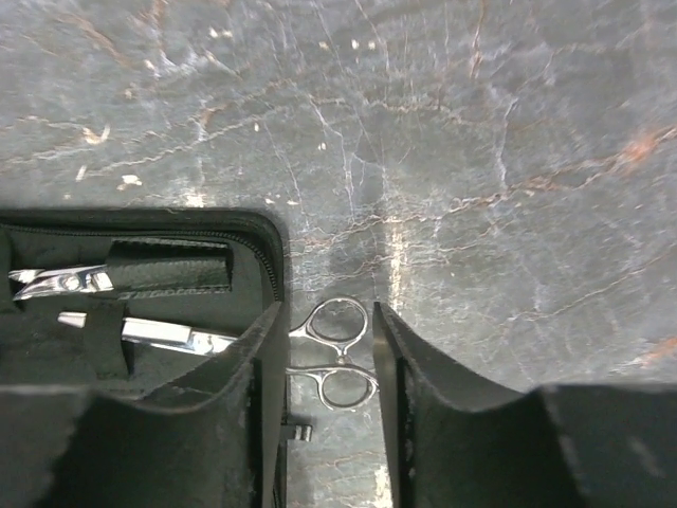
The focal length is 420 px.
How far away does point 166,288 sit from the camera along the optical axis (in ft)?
0.63

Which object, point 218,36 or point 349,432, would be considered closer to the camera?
point 218,36

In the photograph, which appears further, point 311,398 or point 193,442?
point 311,398

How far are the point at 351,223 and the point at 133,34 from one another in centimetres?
12.5

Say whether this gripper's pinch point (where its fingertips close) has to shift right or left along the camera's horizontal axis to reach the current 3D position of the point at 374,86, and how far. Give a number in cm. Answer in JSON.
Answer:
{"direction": "right", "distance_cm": 1.9}

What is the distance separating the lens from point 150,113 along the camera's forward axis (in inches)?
7.22

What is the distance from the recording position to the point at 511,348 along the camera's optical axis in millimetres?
206

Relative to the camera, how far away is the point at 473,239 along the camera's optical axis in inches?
7.65

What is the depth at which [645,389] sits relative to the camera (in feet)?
0.11

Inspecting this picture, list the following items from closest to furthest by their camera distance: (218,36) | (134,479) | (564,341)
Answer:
(134,479) < (218,36) < (564,341)

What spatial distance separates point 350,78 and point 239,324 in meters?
0.12

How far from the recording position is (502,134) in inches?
7.26

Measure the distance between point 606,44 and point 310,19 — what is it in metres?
0.13

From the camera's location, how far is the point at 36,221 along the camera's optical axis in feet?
0.62

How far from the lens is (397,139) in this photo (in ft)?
0.61

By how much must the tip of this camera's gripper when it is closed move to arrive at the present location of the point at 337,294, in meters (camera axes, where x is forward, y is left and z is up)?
(0.051, -0.003, 0.002)

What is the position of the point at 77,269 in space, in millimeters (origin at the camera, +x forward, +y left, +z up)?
(188, 119, -7)

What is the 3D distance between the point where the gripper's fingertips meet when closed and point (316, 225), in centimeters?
5.7

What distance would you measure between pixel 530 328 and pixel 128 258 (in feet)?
0.64

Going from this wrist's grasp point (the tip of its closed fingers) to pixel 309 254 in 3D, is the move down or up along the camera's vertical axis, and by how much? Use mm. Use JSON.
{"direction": "up", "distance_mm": 21}

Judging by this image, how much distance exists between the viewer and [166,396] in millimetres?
71

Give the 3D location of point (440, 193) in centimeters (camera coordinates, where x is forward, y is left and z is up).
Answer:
(19.0, -4.8, 2.8)

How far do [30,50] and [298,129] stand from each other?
12.1 centimetres

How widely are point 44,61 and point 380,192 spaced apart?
0.518 feet

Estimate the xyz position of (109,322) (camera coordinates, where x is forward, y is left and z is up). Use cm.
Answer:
(19.2, 10.6, -3.1)

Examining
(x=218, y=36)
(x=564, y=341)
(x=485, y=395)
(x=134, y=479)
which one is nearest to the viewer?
(x=134, y=479)

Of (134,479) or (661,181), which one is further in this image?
(661,181)
